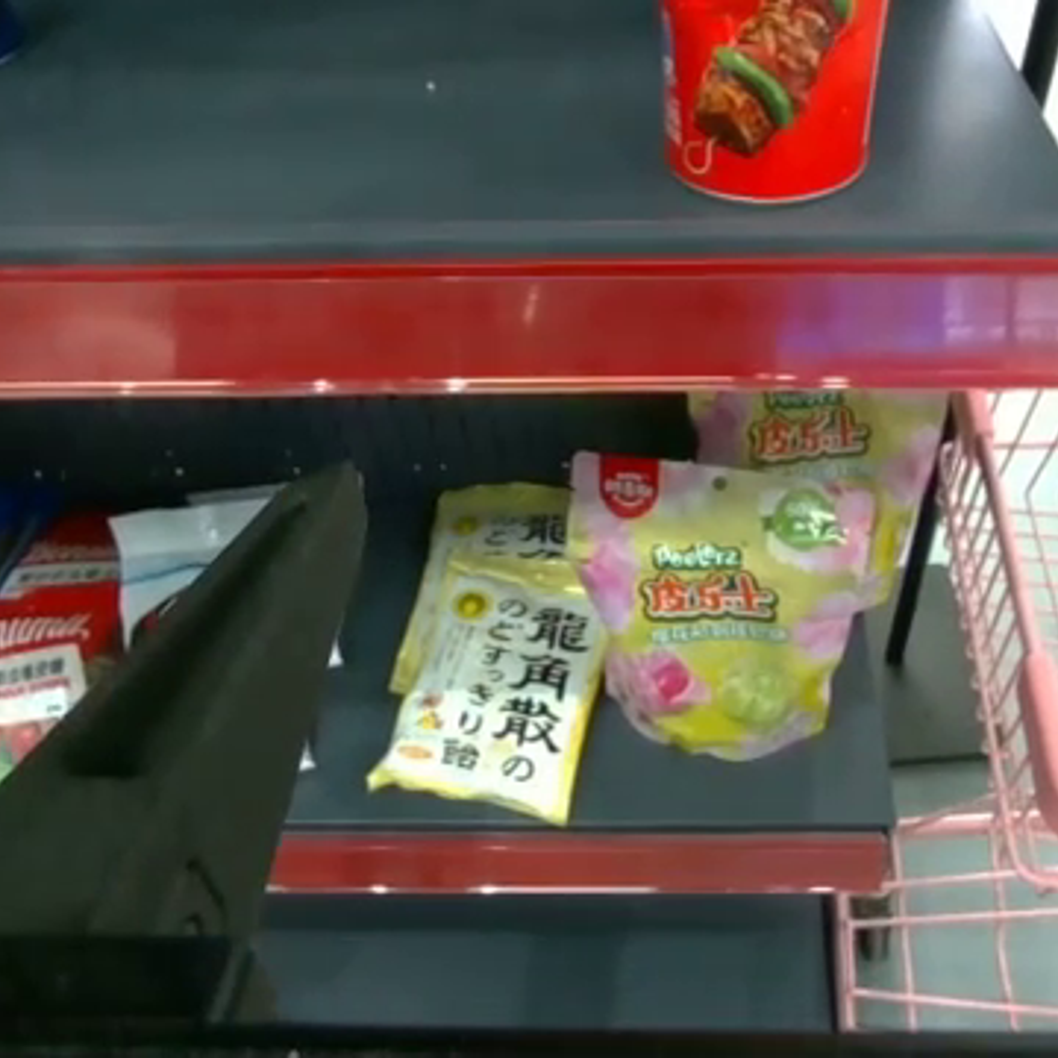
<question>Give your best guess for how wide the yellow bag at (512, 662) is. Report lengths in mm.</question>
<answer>118 millimeters</answer>
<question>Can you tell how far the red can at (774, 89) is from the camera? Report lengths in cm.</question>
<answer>27.0 centimeters</answer>
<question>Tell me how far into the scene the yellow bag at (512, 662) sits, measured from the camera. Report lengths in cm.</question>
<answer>66.7 centimeters</answer>
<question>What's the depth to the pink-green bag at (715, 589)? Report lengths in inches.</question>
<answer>22.0 inches</answer>
